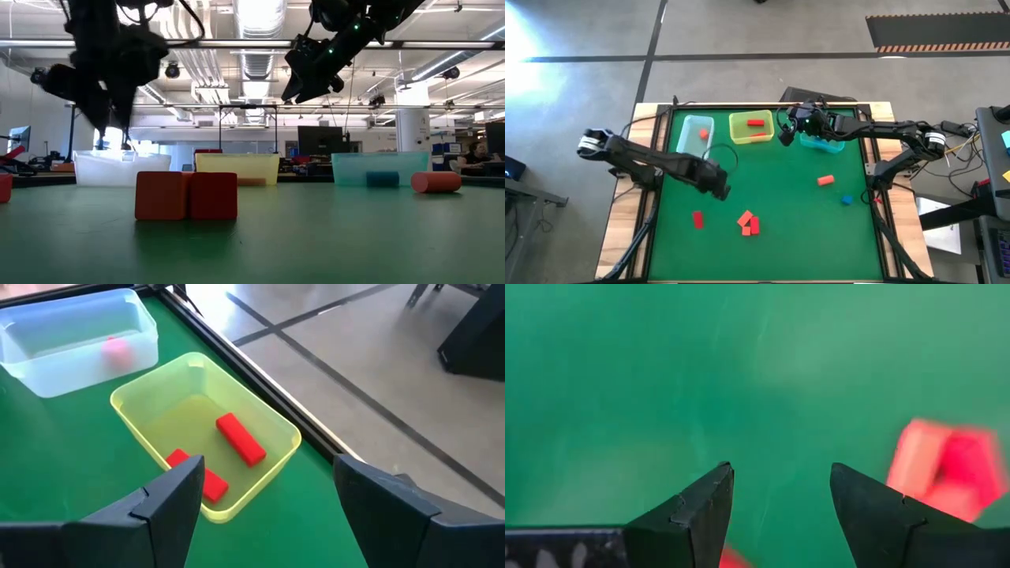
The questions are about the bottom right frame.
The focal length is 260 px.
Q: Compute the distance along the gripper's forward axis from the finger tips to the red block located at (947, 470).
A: It's 9.0 centimeters.
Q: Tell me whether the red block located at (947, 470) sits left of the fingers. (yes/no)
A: No.
